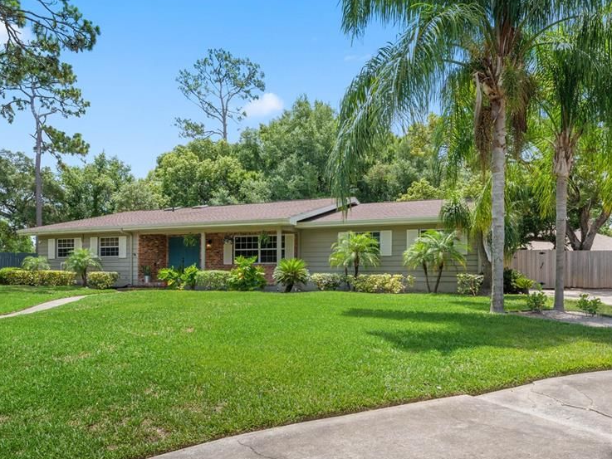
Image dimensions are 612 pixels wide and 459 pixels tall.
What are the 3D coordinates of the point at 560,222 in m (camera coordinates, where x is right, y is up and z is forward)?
(5.48, 0.16, 10.19)

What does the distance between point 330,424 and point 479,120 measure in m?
8.12

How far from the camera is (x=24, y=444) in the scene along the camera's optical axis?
133 inches

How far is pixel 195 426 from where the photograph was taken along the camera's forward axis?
3.69 meters

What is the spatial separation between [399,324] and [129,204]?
27.4m

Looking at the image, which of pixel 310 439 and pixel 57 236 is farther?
pixel 57 236

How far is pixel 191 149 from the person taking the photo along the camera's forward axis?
3754cm

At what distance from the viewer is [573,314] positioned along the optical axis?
9.58m

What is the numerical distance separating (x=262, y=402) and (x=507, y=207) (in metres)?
11.4

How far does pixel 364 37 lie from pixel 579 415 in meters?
8.71

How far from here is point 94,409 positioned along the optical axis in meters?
4.02

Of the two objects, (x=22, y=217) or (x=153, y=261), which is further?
(x=22, y=217)

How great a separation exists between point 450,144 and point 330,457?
9583 mm

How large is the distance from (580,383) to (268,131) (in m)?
33.2

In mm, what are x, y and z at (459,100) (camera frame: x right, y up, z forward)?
(3430, 2864, 10690)

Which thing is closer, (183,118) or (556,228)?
(556,228)

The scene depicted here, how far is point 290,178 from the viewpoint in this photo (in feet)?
100

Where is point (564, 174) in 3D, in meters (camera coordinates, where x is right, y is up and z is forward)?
(5.59, 1.18, 10.26)

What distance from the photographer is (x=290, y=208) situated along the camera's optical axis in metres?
19.0

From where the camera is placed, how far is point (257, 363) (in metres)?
5.32

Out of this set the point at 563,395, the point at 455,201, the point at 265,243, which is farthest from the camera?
the point at 265,243

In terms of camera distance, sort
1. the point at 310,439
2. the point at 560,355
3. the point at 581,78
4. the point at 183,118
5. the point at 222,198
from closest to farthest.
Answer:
1. the point at 310,439
2. the point at 560,355
3. the point at 581,78
4. the point at 222,198
5. the point at 183,118

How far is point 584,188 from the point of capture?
851 inches
